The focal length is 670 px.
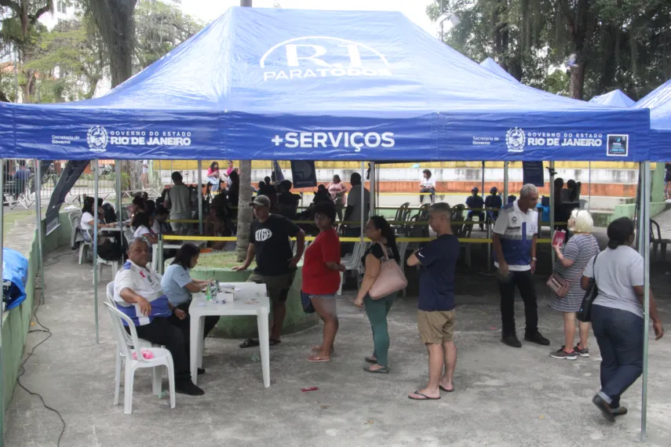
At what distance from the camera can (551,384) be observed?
5980mm

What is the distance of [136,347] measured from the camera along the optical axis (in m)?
5.30

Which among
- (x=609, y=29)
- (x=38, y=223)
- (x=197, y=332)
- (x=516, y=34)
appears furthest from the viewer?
(x=516, y=34)

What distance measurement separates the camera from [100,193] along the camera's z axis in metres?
22.9

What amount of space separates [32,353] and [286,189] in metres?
7.68

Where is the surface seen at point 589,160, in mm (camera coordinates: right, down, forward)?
(1962, -487, 5133)

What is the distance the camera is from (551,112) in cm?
496

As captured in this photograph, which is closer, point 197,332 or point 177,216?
point 197,332

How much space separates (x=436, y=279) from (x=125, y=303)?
2.52 meters

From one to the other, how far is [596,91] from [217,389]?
64.0 ft

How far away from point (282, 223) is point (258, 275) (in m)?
0.60

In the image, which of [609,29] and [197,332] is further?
[609,29]

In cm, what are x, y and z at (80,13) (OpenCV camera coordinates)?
(-719, -592, 1875)

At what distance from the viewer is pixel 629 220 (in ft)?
16.3

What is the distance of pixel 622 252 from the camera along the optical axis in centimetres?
497

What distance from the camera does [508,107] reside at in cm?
512

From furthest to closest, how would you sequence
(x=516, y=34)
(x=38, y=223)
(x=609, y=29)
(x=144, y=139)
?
1. (x=516, y=34)
2. (x=609, y=29)
3. (x=38, y=223)
4. (x=144, y=139)

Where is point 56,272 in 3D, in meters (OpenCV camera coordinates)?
(-5.03, 0.89, 12.01)

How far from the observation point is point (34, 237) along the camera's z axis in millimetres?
11430

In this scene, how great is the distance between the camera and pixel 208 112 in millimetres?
4840

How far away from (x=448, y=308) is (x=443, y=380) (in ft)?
2.46

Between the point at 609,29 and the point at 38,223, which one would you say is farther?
the point at 609,29

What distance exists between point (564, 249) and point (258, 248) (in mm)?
3066
